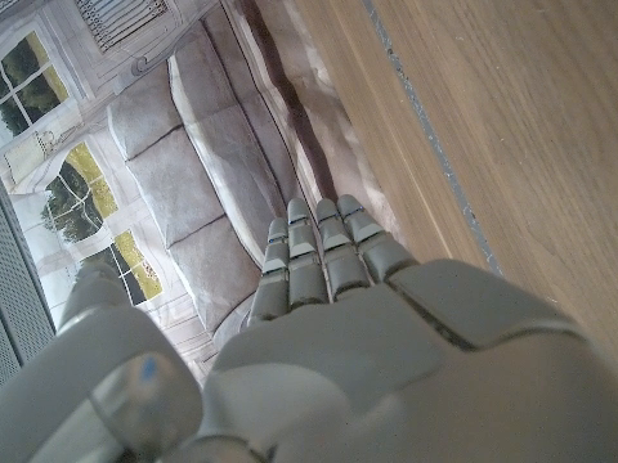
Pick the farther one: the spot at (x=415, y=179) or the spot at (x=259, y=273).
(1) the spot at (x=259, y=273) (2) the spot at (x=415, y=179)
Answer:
1
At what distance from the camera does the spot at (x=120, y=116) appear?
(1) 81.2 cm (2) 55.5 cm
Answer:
2
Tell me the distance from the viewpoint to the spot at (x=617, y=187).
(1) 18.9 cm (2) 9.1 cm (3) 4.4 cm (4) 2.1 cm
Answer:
1
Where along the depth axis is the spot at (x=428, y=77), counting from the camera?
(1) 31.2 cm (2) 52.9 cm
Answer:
1
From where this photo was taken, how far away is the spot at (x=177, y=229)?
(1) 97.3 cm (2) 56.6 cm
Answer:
2
